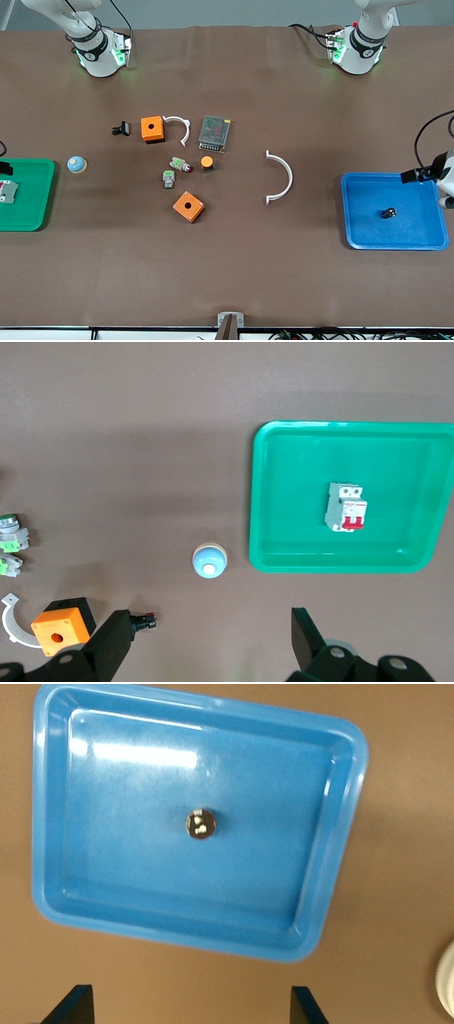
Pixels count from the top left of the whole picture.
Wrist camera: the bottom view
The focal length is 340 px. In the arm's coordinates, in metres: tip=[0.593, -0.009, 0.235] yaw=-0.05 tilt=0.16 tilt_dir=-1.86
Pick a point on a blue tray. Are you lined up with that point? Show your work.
Blue tray: pixel (63, 910)
Spot straight below the gripper: (211, 881)
Offset right in the image: about -0.174 m
Offset up in the image: about -0.029 m
Image right, in the arm's axes = (cos(yaw), sin(yaw)) = (cos(-0.05), sin(-0.05)) = (0.999, -0.050)
Image up, in the arm's axes = (-sin(yaw), cos(yaw)) = (0.050, 0.999)
Move = offset right * image right + offset up * image up = -0.174 * (0.999, -0.050) + (-0.029) * (0.050, 0.999) = (-0.175, -0.020) m
New position = tip + move = (0.593, -0.009) + (-0.175, -0.020) = (0.418, -0.029) m
Distance to move = sqrt((-0.175)^2 + (-0.020)^2) = 0.176 m
Lined up (within 0.02 m)? 0.176 >= 0.02, so no
